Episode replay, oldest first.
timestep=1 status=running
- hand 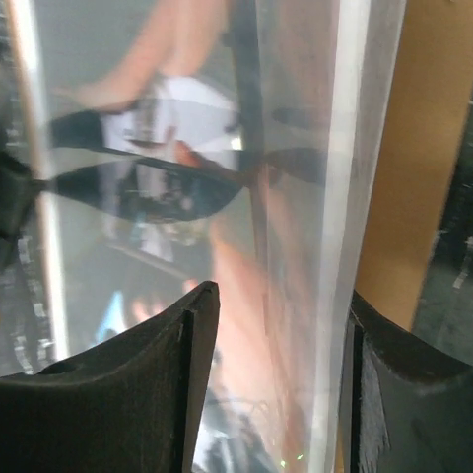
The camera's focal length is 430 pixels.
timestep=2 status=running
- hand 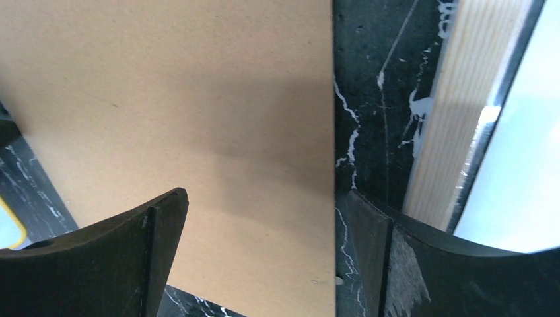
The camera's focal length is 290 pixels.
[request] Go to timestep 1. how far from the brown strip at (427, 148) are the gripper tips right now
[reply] 8.0 cm
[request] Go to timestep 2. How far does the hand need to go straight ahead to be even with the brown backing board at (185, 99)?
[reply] 5.3 cm
